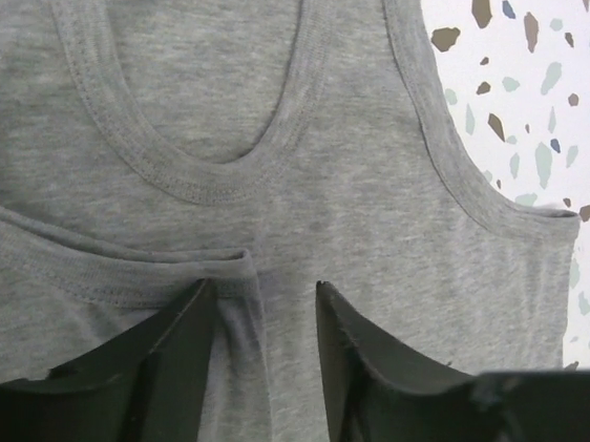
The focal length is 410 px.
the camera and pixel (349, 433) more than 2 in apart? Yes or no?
yes

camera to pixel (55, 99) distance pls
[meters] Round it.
roughly 0.13 m

